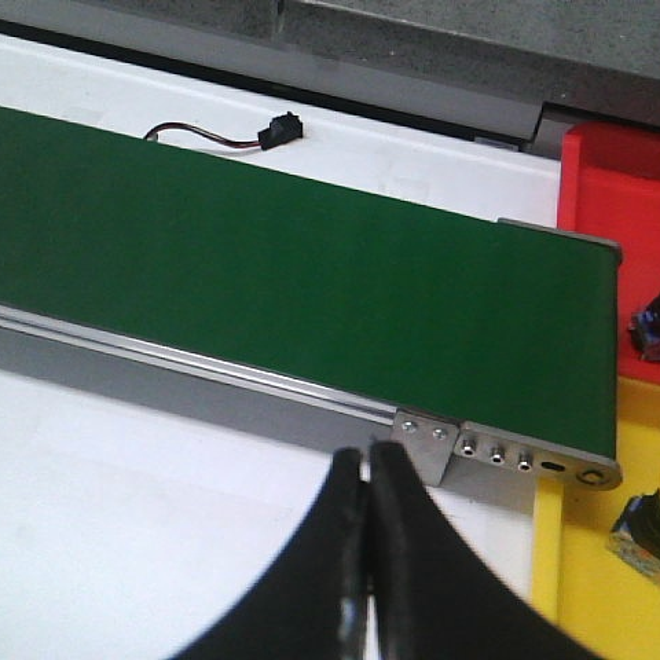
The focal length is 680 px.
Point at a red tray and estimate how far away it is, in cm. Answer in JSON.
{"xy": [659, 193], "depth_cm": 56.1}
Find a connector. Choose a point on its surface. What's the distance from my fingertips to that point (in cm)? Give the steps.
Where the fingertips would meet: at (380, 499), depth ≈ 11.7 cm
Connector: at (286, 127), depth ≈ 56.6 cm
Forward = object depth - fingertip depth = 56.6 - 11.7 = 44.9 cm
Right of the fingertips ≈ -6.6 cm
Down from the fingertips ≈ -18.8 cm
Distance = sqrt(forward^2 + right^2 + down^2) = sqrt(44.9^2 + (-6.6)^2 + (-18.8)^2) = 49.1 cm
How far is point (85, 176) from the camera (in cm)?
42.0
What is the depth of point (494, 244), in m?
0.41
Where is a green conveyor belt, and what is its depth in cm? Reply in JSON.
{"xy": [414, 305], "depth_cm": 37.9}
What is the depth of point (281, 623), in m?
0.07
